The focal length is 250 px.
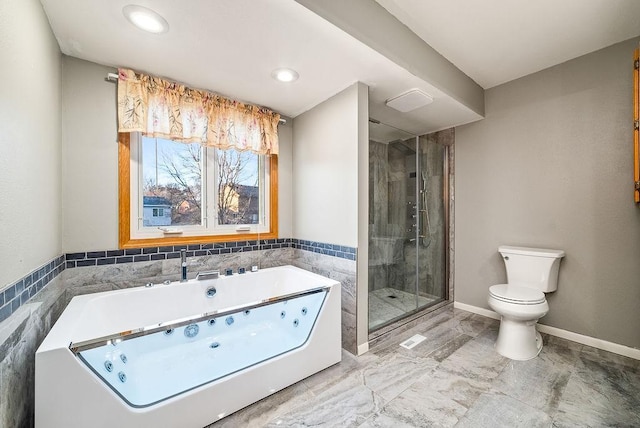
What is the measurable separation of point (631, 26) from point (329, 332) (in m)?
3.11

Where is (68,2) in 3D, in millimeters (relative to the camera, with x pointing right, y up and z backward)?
(-1291, 1086, -1307)

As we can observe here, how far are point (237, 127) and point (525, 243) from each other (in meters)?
3.01

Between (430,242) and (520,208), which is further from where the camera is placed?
(430,242)

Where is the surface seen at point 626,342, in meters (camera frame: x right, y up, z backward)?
(2.42, -1.01, -2.01)

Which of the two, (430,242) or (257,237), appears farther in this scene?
(430,242)

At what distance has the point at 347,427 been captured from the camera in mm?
1363

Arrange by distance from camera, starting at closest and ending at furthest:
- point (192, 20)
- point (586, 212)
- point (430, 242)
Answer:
point (192, 20)
point (586, 212)
point (430, 242)

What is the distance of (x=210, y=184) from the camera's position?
2389 mm

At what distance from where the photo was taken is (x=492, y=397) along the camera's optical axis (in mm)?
1578

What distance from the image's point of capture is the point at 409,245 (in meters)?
3.27

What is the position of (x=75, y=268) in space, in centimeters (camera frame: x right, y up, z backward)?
(-171, -38, -178)

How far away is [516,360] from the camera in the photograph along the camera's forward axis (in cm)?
198

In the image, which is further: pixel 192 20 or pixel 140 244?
pixel 140 244

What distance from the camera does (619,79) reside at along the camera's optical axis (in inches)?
79.7

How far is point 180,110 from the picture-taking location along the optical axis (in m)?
2.10

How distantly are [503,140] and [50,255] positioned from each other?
383cm

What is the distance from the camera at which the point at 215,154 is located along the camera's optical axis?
95.0 inches

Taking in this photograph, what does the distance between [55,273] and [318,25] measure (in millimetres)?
2156

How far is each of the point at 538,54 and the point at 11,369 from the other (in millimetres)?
3872

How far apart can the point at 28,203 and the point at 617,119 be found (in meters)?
3.92

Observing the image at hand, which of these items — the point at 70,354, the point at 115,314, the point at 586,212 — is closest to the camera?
the point at 70,354

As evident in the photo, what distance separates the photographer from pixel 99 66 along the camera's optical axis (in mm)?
1860
